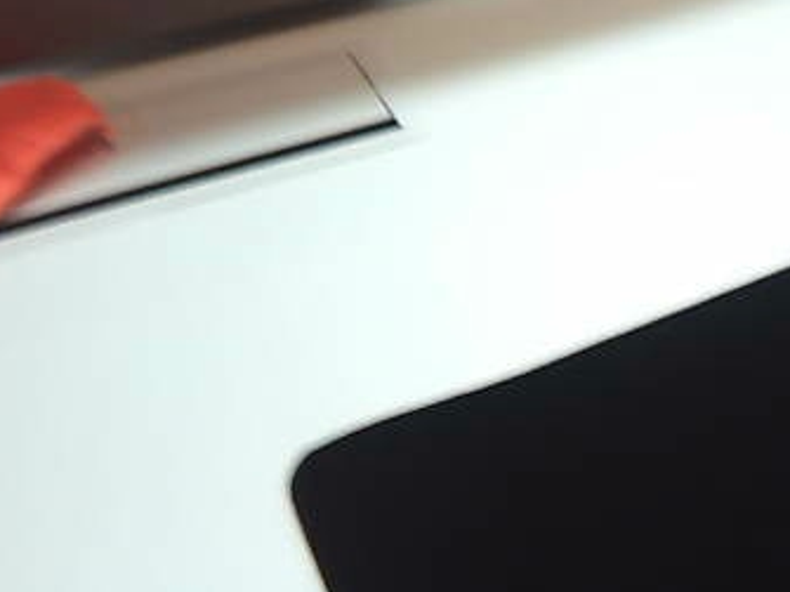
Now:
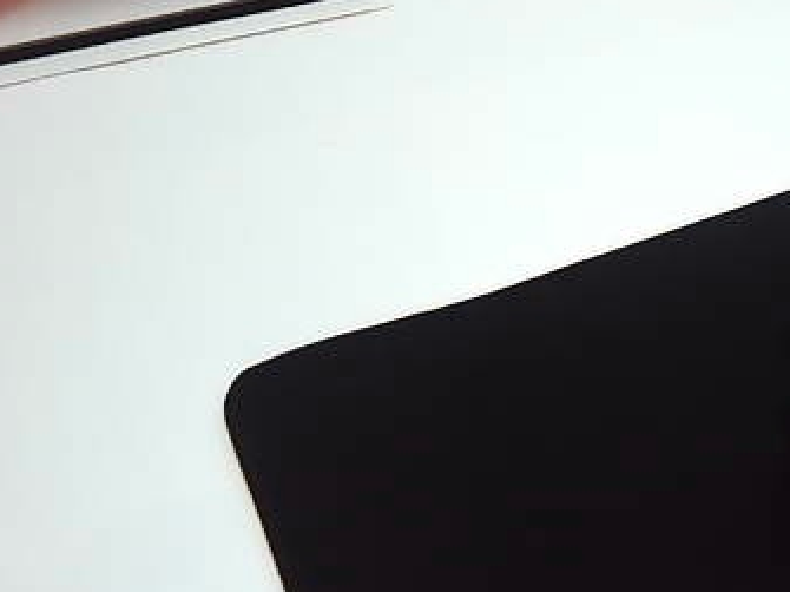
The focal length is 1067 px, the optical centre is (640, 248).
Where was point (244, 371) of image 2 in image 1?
[316, 449]
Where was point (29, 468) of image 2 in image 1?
[125, 548]
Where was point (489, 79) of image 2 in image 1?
[519, 189]
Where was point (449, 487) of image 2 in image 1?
[494, 543]
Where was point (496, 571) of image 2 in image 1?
out of view
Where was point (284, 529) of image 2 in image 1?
[348, 588]
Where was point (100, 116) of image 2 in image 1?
[180, 247]
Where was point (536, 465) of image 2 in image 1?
[572, 520]
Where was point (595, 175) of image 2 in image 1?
[617, 264]
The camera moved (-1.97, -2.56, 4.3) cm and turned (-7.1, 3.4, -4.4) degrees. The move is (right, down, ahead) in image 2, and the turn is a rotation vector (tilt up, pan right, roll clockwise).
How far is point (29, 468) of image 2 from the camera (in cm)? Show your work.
Same point in image 1: (125, 548)
Lens distortion: small
Without the rotation = (125, 548) rotated by (7.1, -3.4, 4.4) degrees = (42, 374)
Disparity in y = 374 - 468 = -94 px
Pixels from centre = 374 - 248 = 126 px
Depth = (focal length × move down - pixels from centre × move ahead) / disparity = (1067 × (-2.56) - 126 × 4.3) / (-94) = (-2731.52 - 541.8) / (-94) = -3273.32 / (-94) = 34.8 cm
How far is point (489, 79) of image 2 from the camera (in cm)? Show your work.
Same point in image 1: (519, 189)
Lens distortion: small
Without the rotation = (519, 189) rotated by (7.1, -3.4, 4.4) degrees = (462, 42)
Disparity in y = 42 - 79 = -37 px
Pixels from centre = 42 - 248 = -206 px
Depth = (focal length × move down - pixels from centre × move ahead) / disparity = (1067 × (-2.56) - (-206) × 4.3) / (-37) = (-2731.52 - (-885.8)) / (-37) = -1845.72 / (-37) = 49.9 cm
